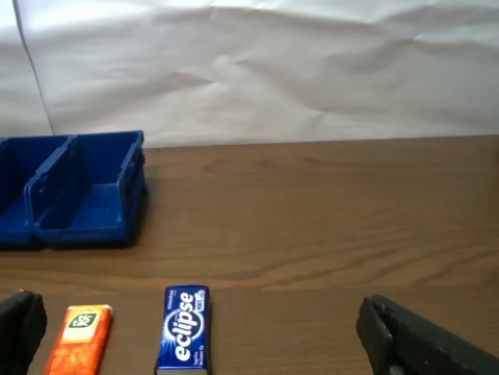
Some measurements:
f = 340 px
Q: What advance is still needed to bring the fingertips level with the orange candy seen at <75, 359>?
A. 1.0 cm
B. 2.0 cm
C. 8.6 cm
D. 4.2 cm
A: C
Q: how much to nudge the hand left or right for the dark blue mint box seen at <183, 358>
A: Left by 1.6 cm.
Q: Give me the in-plane correction for aiming the gripper at the orange candy seen at <75, 359>.
A. left by 9.7 cm, down by 15.4 cm
B. left by 9.7 cm, up by 15.4 cm
C. right by 9.7 cm, up by 15.4 cm
D. right by 9.7 cm, down by 15.4 cm
A: A
Q: Estimate the distance from the camera to the dark blue mint box seen at <183, 358>.
A. 24.2 cm
B. 35.4 cm
C. 11.2 cm
D. 16.5 cm
A: A
